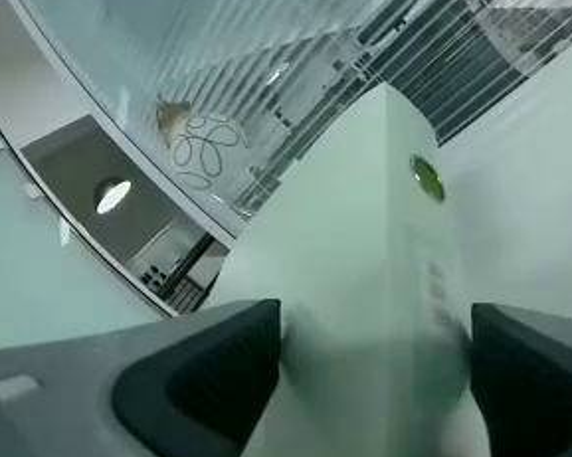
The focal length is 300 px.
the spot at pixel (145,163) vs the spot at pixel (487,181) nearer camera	the spot at pixel (487,181)
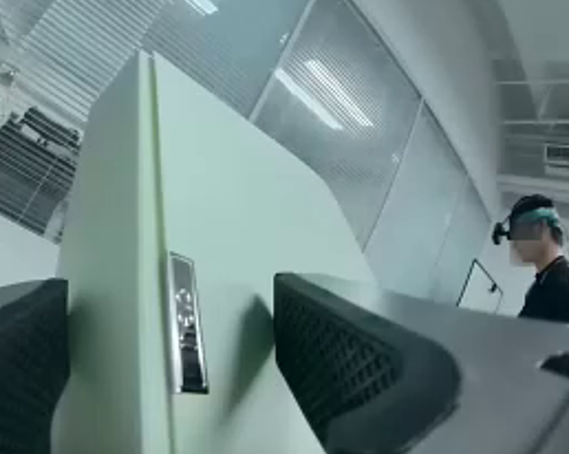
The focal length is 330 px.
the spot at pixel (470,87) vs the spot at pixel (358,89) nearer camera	the spot at pixel (358,89)
